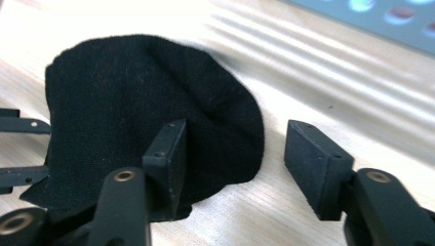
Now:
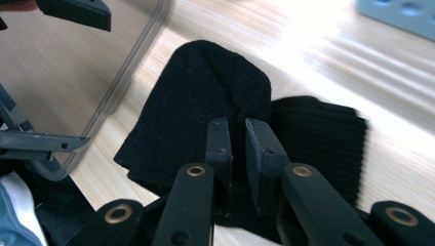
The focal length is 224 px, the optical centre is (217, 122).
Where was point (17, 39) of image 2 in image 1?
out of view
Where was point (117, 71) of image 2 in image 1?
out of view
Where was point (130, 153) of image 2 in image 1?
moved
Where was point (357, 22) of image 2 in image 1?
out of view
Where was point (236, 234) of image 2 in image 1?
hidden
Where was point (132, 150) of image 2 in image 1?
moved
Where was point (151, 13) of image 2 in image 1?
out of view
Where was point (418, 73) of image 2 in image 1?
[242, 21]
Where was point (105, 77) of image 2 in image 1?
out of view
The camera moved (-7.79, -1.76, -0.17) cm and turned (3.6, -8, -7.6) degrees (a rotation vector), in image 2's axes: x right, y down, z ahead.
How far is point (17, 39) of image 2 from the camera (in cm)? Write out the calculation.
Same point in image 1: out of view, so can't triangulate
Estimated depth ~ 30.4 cm
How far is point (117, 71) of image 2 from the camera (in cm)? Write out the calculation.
Same point in image 1: out of view, so can't triangulate
Estimated depth ~ 22.2 cm
